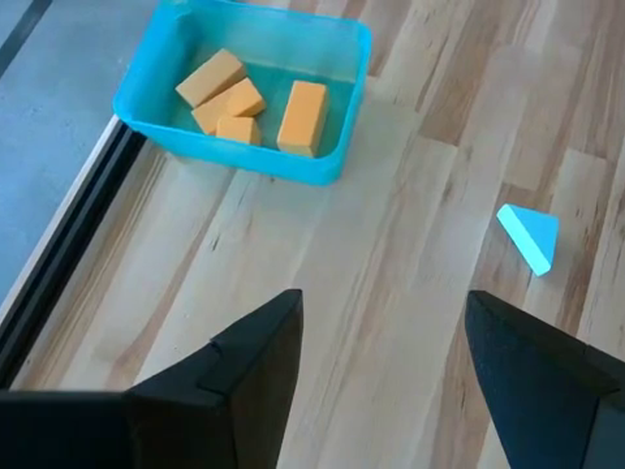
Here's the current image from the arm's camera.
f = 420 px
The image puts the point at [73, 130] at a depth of 1475 millimetres.
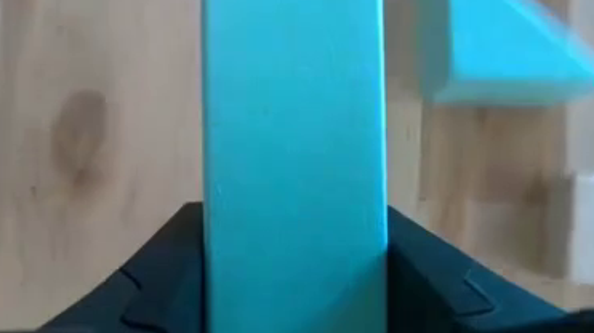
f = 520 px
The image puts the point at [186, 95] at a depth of 166 millimetres.
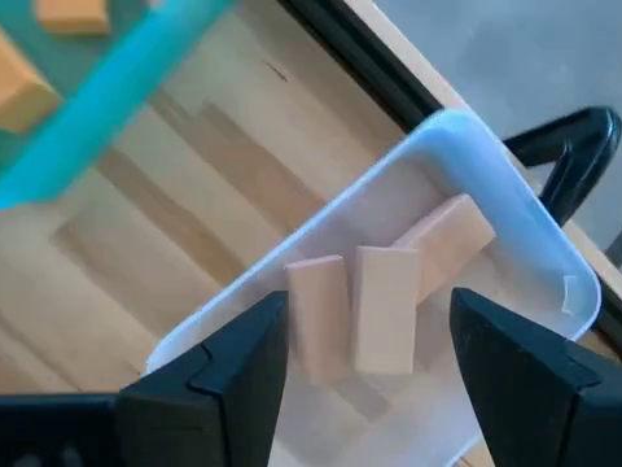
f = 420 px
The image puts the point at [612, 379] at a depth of 58 millimetres.
